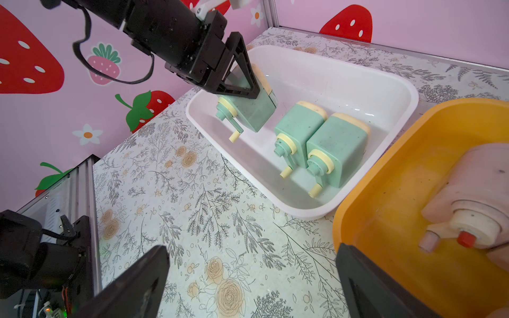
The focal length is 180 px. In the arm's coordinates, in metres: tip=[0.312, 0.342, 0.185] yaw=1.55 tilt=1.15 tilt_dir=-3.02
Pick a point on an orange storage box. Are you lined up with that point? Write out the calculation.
Orange storage box: at (453, 278)
Spot straight below the gripper: (293, 285)
Gap right in the image: about 0.164 m
Gap up in the image: about 0.003 m
Image right, in the arm's axes = (cos(yaw), sin(yaw)) = (cos(1.55), sin(1.55)) = (0.021, 1.000)
Image up, in the arm's axes = (-sin(yaw), cos(yaw)) = (-1.000, 0.021)
Move = gap right * image right + gap up * image up = 0.164 * (0.021, 1.000) + 0.003 * (-1.000, 0.021) = (0.000, 0.164) m
Target = tip + move = (0.312, 0.342) + (0.000, 0.164) = (0.312, 0.506) m
Distance to move = sqrt(0.000^2 + 0.164^2) = 0.164 m
Lined up (within 0.02 m)? 0.164 >= 0.02, so no
